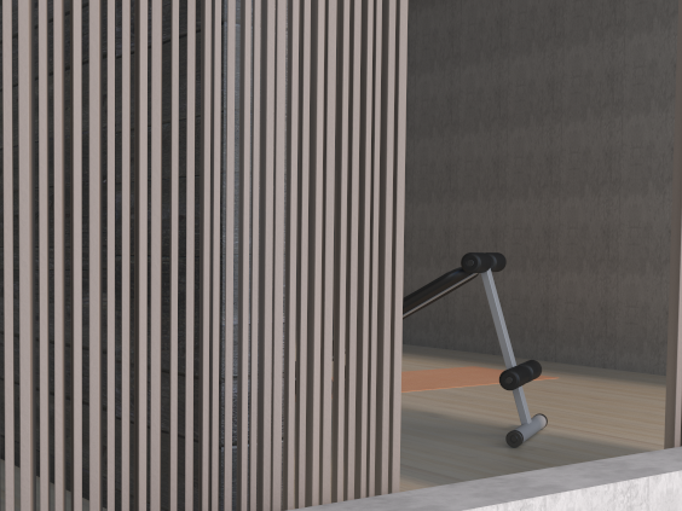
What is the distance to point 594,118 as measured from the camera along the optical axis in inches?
279

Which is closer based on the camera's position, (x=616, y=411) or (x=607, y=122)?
(x=616, y=411)

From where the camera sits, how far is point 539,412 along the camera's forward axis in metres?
5.02

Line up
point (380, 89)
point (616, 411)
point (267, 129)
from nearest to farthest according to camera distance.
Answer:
point (267, 129), point (380, 89), point (616, 411)

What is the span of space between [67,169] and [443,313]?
525 centimetres

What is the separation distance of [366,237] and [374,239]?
2cm

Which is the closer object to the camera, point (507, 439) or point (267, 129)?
point (267, 129)

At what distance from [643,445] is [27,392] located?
10.0 feet

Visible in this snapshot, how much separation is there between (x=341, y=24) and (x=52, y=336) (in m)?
1.69

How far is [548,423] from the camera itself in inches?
185

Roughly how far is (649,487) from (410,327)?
6.14 m

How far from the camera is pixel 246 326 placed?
196cm

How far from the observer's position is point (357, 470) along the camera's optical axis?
216 centimetres

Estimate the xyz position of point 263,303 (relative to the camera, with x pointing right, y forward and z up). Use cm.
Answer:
(-15, 201, -9)

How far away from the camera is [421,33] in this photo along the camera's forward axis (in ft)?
27.7

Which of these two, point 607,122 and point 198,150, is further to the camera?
point 607,122

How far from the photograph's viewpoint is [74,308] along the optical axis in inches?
69.4

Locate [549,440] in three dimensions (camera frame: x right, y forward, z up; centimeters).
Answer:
(83, 427, -74)

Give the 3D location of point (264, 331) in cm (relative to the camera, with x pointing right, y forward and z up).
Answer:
(-14, 200, -14)

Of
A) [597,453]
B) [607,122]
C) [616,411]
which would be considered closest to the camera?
[597,453]

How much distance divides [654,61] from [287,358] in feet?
17.3

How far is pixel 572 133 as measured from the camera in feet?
23.7

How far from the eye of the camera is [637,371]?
6.77 metres
